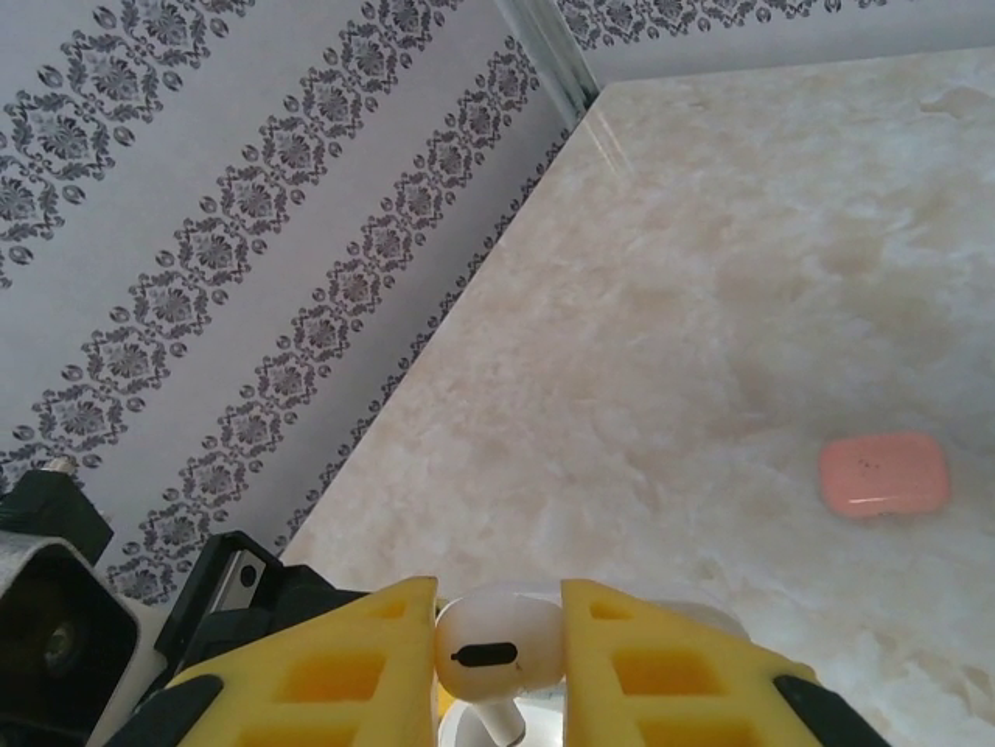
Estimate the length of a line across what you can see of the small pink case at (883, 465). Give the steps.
Actual span ≈ 4.2 cm
Edges: (880, 435), (888, 512)
Span in pixels = √((888 − 880)² + (512 − 435)²) = 77 px
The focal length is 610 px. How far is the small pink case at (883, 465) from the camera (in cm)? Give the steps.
Depth = focal length × actual span / span in pixels = 610 × 4.2 / 77 = 33.3 cm
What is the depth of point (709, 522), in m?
0.384
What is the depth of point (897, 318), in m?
0.383
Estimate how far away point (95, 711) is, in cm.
11.4
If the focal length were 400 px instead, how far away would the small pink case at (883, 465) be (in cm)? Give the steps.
Depth = focal length × actual span / span in pixels = 400 × 4.2 / 77 = 21.8 cm
